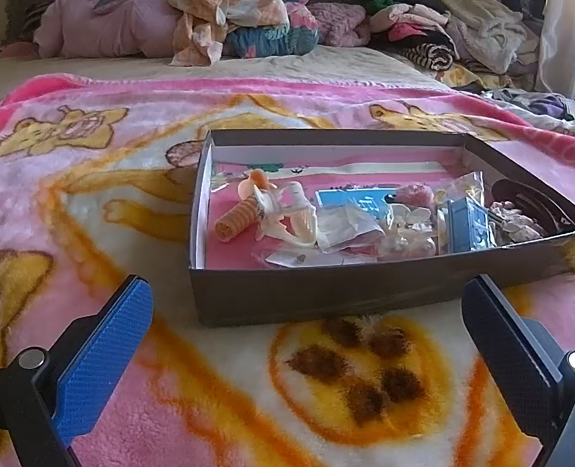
estimated depth of point (299,262): 9.3 inches
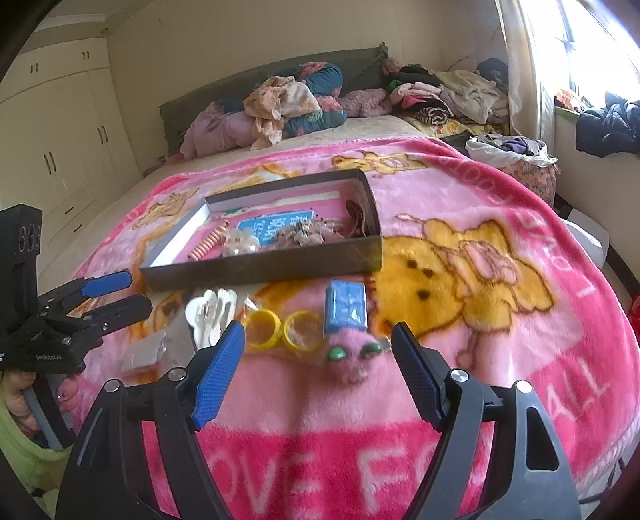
estimated depth of point (198,205): 16.4 inches
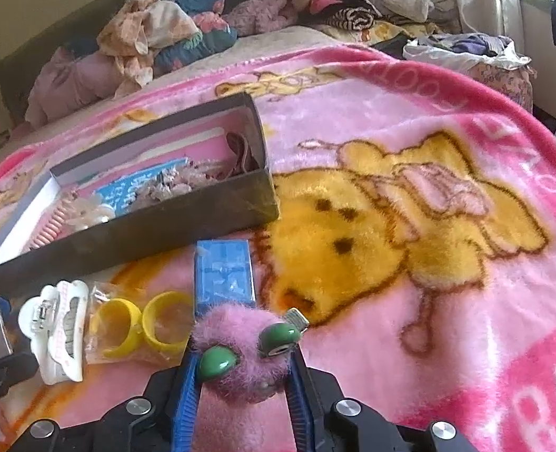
estimated depth of point (334,161): 10.5 inches
